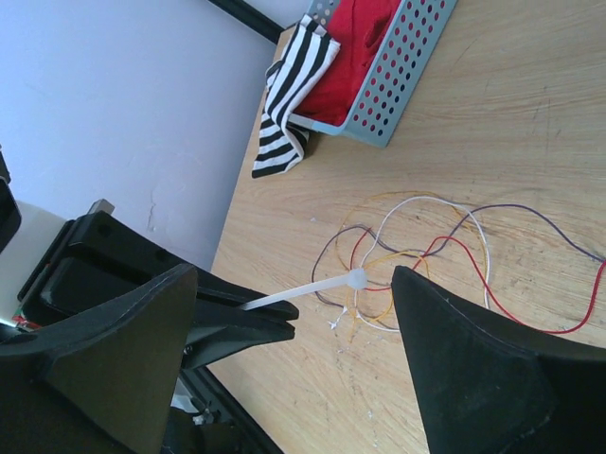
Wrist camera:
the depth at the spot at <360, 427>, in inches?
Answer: I'd say 16.1 in.
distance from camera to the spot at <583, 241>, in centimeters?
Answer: That's 29.0 cm.
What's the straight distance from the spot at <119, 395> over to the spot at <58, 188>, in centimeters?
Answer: Roughly 70.7 cm.
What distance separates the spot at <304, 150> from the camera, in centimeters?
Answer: The depth is 62.2 cm.
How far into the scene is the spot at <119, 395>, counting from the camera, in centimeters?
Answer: 8.6 cm or so.
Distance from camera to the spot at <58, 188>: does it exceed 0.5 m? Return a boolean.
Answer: true
